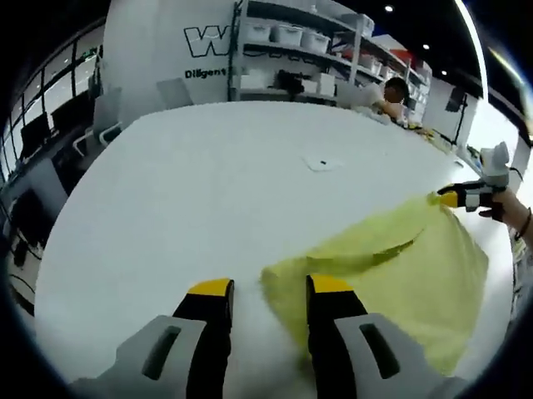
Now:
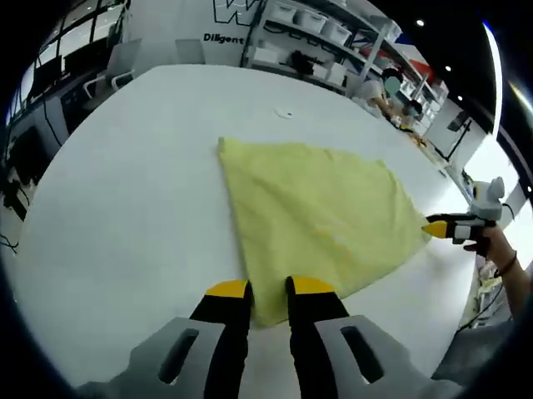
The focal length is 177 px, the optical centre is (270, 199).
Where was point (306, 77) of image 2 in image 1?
[297, 96]
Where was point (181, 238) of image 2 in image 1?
out of view
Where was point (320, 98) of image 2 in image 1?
[332, 121]
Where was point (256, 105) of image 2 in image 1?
[275, 157]
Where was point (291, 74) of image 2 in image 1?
[283, 96]
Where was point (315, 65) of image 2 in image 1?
[303, 80]
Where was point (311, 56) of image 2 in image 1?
[296, 71]
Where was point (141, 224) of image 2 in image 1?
out of view
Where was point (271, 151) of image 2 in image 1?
[338, 255]
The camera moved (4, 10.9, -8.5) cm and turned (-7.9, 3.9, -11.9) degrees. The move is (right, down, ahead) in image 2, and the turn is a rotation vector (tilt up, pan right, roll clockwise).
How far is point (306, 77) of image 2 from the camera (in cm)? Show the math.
Match in image 1: (297, 96)
Lens distortion: too large to triangulate
Depth ≈ 170.1 cm
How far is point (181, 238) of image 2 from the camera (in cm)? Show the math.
Match in image 1: out of view, so can't triangulate
Depth ≈ 13.5 cm
